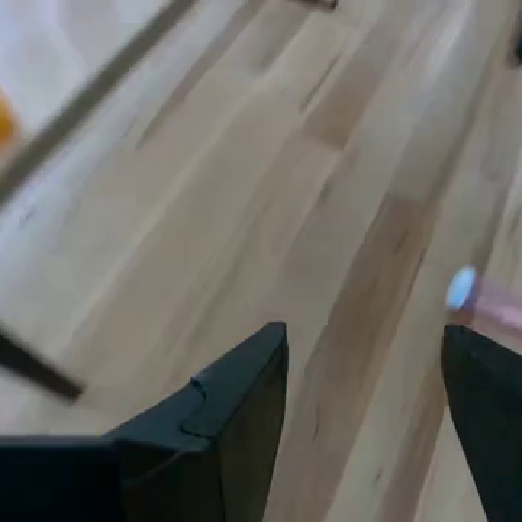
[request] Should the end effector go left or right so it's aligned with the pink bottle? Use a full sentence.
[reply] The pink bottle is positioned to the gripper's right.
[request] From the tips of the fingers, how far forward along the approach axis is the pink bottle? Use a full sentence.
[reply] Looking down the gripper's axis, the fingertips are behind the pink bottle by 19.6 centimetres.
